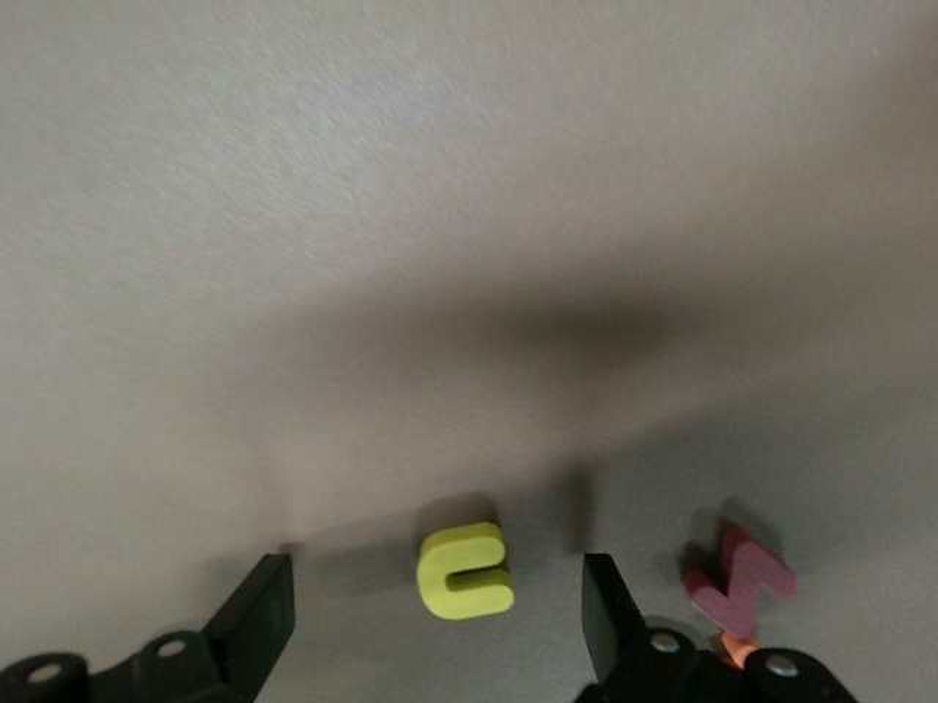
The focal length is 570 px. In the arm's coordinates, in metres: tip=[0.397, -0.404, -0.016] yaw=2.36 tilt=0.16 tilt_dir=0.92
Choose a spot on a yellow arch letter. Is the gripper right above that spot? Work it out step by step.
Yellow arch letter: at (465, 570)
Where the gripper would land: (437, 572)
Offset right in the picture ≈ 0.008 m
Offset up in the picture ≈ 0.005 m
Picture right, in the arm's axes = (cos(yaw), sin(yaw)) = (cos(2.36), sin(2.36)) = (-0.710, 0.704)
Picture up, in the arm's axes = (-sin(yaw), cos(yaw)) = (-0.704, -0.710)
Move = offset right × picture right + offset up × picture up = 0.008 × (-0.710, 0.704) + 0.005 × (-0.704, -0.710) = (-0.009, 0.002) m
Target = tip + move = (0.397, -0.404) + (-0.009, 0.002) = (0.388, -0.402) m
Length of the move = √((-0.009)² + 0.002²) = 0.009 m
Lined up (within 0.02 m)? 0.009 < 0.02, so yes
